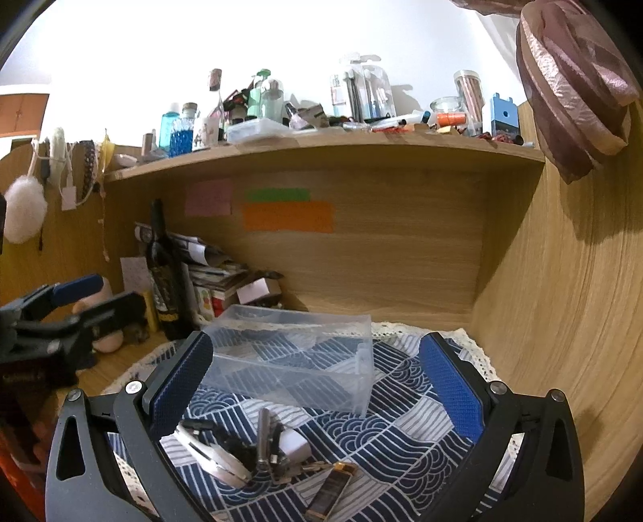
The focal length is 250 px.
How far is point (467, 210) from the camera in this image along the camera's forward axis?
41.8 centimetres

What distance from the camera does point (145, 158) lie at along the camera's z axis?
1.159 feet

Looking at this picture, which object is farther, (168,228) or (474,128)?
(168,228)

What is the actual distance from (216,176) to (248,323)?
337 mm

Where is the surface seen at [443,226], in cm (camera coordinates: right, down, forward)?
(25.4, -8.0, 44.1)

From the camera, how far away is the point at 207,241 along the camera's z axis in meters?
0.582

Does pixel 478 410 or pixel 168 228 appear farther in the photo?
pixel 168 228

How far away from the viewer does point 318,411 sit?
0.964 ft

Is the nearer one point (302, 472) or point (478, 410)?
point (478, 410)

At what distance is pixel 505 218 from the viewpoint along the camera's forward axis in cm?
31.9

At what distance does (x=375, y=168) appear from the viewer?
44.5 centimetres

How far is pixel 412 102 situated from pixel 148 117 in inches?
30.12

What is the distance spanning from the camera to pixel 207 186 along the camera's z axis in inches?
21.36

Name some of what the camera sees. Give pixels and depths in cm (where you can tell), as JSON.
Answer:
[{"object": "cluttered shelf", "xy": [322, 141], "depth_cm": 25.7}, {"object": "blue patterned cloth", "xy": [402, 422], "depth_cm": 26.4}, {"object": "dark lighter", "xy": [330, 486]}, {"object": "wooden side wall", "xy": [563, 321]}, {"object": "small white block", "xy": [293, 442], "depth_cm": 21.1}, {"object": "clear plastic divided box", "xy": [293, 361]}]

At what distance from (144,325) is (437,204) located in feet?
2.307

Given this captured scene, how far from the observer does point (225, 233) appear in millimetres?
564

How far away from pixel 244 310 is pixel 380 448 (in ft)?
1.089

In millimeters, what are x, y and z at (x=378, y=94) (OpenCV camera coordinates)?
(119, -323, 374)
